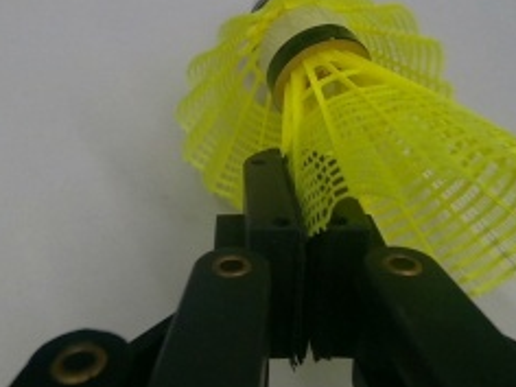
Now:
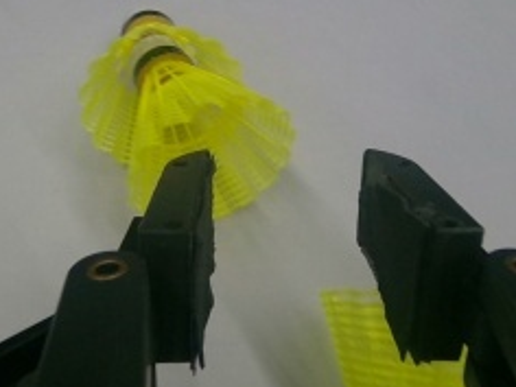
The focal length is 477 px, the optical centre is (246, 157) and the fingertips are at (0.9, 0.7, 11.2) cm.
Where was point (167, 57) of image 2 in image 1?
[331, 46]
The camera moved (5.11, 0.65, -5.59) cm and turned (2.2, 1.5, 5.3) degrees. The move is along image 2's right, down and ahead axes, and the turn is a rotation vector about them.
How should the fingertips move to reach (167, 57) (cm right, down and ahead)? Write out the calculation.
In image 1: (331, 46)
Lens distortion: small
With the camera's turn undone = (331, 46) rotated by (-2.2, -1.5, -5.3) degrees = (308, 59)
Shift in x = 308 - 167 = 141 px
Pixels from centre = 308 - 246 = 62 px
Depth = (focal length × move right - pixels from centre × move ahead) / shift = (477 × 5.11 - 62 × (-5.59)) / 141 = (2437.47 - (-346.58)) / 141 = 2784.05 / 141 = 19.7 cm
Right of the camera = (x - centre x) × depth / focal length = (167 - 246) × 19.7 / 477 = -3.3 cm
Down from the camera = (y - centre y) × depth / focal length = (57 - 157) × 19.7 / 477 = -4.1 cm
Offset = (right, down, depth) - fingertips = (-3.3, -4.1, 19.7) - (0.9, 0.7, 11.2) = (-4.2, -4.8, 8.5) cm
Is that point where the fingertips would close? no
